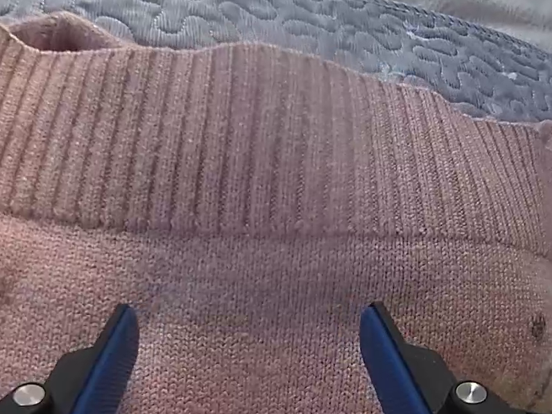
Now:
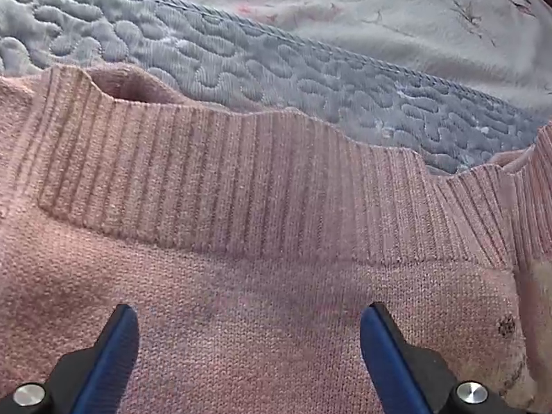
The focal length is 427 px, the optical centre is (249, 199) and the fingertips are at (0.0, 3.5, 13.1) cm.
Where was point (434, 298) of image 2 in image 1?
[463, 291]
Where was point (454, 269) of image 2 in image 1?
[486, 253]
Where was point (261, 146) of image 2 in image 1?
[217, 87]
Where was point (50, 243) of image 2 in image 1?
out of view
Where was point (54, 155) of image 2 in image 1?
out of view
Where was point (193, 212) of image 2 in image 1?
[125, 179]
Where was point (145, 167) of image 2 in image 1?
[68, 127]
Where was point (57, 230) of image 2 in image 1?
out of view
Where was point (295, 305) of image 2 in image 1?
[268, 298]
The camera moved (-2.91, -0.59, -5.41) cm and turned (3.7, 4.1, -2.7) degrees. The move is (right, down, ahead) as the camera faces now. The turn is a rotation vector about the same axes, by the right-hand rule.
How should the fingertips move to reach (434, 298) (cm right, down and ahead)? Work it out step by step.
Match in image 1: (463, 291)
Lens distortion: too large to triangulate
Depth ≈ 19.6 cm
Right of the camera ≈ 9.3 cm
Down from the camera ≈ 5.0 cm
Offset = (right, down, depth) - fingertips = (9.3, 5.0, 19.6) - (0.0, 3.5, 13.1) = (9.3, 1.5, 6.5) cm
Between the fingers? no
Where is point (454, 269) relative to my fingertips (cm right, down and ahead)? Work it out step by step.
Match in image 1: (486, 253)
Lens distortion: too large to triangulate
Depth ≈ 20.2 cm
Right of the camera ≈ 10.7 cm
Down from the camera ≈ 3.7 cm
Offset = (right, down, depth) - fingertips = (10.7, 3.7, 20.2) - (0.0, 3.5, 13.1) = (10.7, 0.2, 7.1) cm
Between the fingers? no
